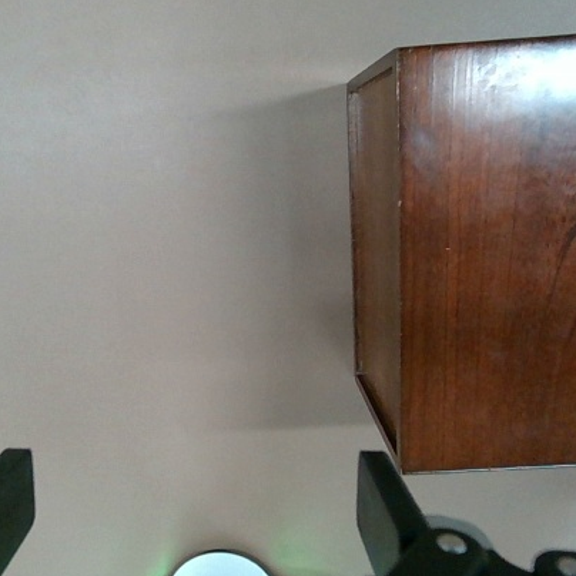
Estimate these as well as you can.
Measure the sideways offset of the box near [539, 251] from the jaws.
From here, 0.249 meters to the right.

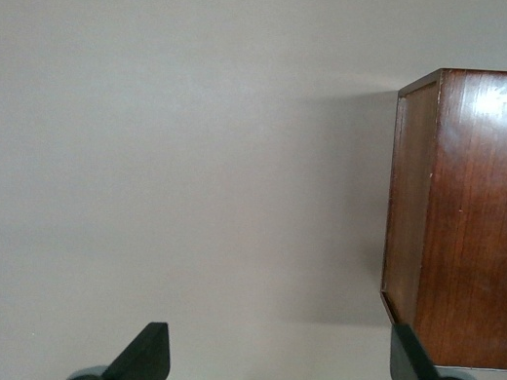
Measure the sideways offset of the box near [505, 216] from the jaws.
From here, 0.234 meters to the right.

